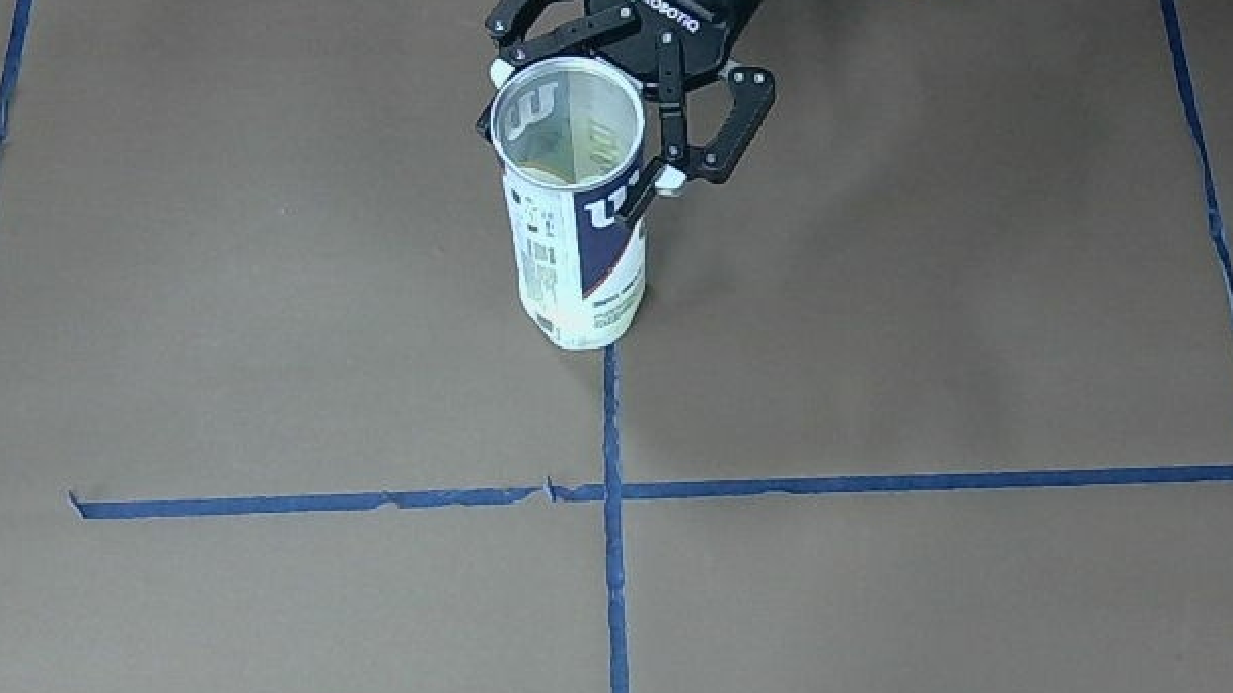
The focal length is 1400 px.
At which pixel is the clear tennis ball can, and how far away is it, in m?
(568, 130), 0.764 m
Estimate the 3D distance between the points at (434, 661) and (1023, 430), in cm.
37.6
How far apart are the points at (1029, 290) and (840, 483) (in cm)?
18.2
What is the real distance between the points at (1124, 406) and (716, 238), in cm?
27.8
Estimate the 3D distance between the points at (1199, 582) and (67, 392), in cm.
68.4
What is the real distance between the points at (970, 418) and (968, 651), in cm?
14.4
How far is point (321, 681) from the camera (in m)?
0.780
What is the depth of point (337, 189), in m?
0.910
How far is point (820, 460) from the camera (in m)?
0.846
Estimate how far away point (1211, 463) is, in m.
0.858
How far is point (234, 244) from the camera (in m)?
0.889
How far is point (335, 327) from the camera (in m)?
0.869
